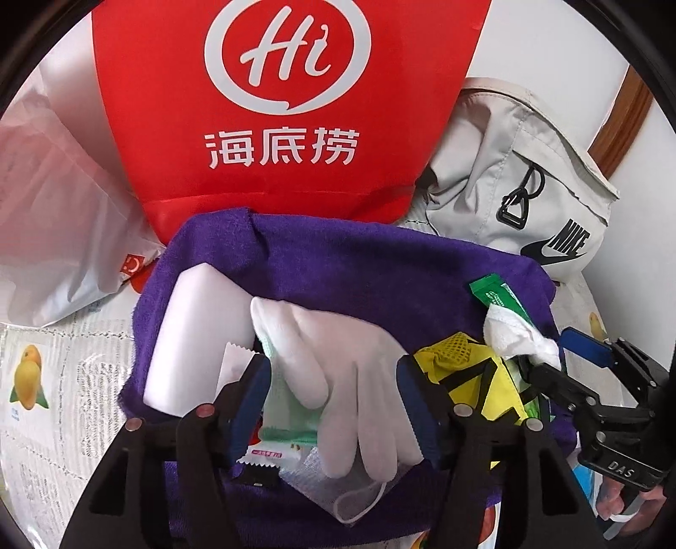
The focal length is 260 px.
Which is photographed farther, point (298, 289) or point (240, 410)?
point (298, 289)

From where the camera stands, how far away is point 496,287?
20.8cm

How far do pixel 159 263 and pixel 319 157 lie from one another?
12.9 centimetres

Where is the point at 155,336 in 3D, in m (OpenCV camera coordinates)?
(-0.103, 0.025, 0.123)

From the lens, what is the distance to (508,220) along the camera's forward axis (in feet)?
0.628

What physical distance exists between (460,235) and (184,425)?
0.254 metres

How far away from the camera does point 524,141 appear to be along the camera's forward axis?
0.480 ft

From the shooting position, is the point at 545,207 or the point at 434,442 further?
the point at 545,207

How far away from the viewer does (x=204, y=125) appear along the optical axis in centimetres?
11.3

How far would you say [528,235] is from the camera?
0.656 ft

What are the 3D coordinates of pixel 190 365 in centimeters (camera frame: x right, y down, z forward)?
(-7.0, 3.6, 11.0)

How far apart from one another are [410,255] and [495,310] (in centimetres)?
8.3

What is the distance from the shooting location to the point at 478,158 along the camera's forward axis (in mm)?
176

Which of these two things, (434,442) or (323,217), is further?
(323,217)

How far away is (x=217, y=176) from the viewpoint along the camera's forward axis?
0.488 ft

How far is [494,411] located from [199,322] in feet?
0.642

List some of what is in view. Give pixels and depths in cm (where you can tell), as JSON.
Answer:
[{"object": "bench", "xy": [59, 380]}, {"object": "mask", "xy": [355, 494], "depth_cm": 11.7}, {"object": "white glove", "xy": [338, 371], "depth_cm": 13.0}, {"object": "Nike bag", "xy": [519, 186], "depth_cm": 17.4}, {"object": "plastic bag", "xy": [55, 219]}, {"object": "red bag", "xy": [291, 101], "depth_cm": 11.4}]

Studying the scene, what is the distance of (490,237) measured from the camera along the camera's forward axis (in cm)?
21.1
